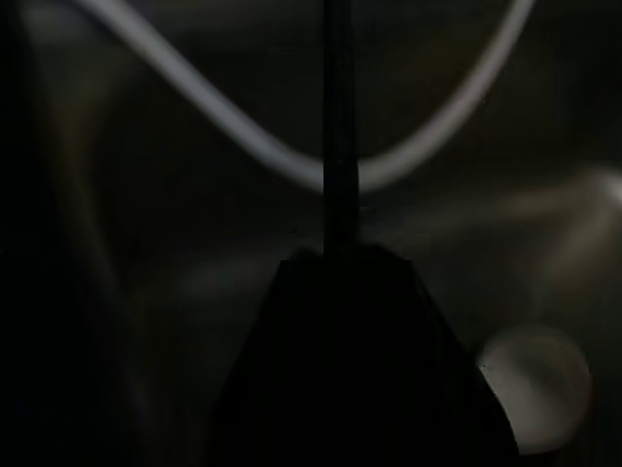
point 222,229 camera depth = 15.7 in
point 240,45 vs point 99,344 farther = point 240,45
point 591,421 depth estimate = 18.9 in
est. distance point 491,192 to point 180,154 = 11.5 in
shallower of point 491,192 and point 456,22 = point 456,22
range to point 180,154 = 13.0 in
